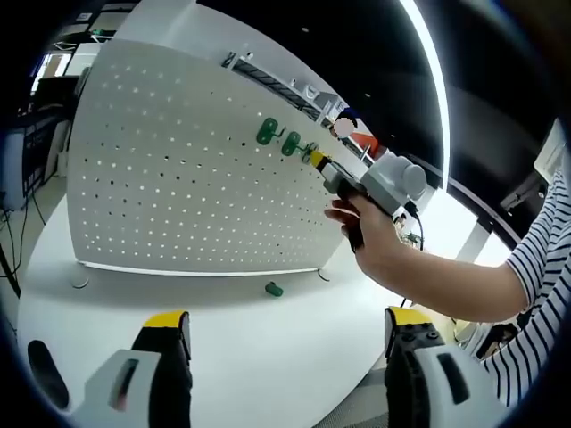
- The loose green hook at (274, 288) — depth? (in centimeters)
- 42.9cm
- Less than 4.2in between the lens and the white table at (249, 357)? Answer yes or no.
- No
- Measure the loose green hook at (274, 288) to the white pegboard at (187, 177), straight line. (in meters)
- 0.311m
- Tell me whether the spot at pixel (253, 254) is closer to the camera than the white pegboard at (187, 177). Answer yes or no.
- No
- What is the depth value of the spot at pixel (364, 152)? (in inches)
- 135.8in
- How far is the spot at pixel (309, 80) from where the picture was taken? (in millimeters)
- 2482mm
